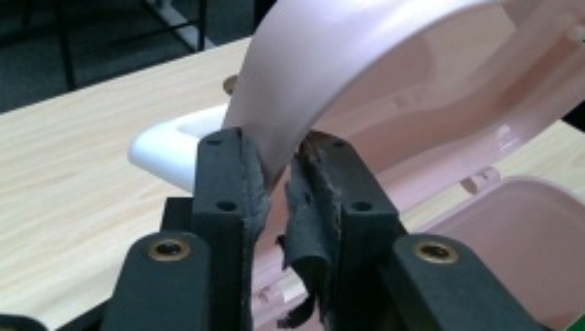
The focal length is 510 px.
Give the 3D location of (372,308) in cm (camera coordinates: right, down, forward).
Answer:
(1.2, 2.3, 8.3)

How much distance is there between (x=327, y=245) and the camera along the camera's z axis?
0.280 feet

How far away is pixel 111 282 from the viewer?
35.3 centimetres

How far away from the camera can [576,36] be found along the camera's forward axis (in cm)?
24.0

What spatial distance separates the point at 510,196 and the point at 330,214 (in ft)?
0.80

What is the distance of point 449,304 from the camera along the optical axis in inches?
2.52

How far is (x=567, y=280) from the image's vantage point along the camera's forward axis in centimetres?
30.8

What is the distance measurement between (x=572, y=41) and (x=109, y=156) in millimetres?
355

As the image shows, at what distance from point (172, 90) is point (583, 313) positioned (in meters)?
0.40

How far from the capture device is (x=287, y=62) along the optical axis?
0.09m

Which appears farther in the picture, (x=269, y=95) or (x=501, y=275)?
(x=501, y=275)

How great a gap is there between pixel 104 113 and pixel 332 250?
1.479ft

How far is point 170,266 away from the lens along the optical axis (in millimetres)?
66

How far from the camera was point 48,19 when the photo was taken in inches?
68.28

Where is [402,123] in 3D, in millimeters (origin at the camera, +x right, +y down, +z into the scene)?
(49, -20, 240)

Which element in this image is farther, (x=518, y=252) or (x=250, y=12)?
(x=250, y=12)

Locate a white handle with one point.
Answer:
(170,149)

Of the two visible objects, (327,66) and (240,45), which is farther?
(240,45)
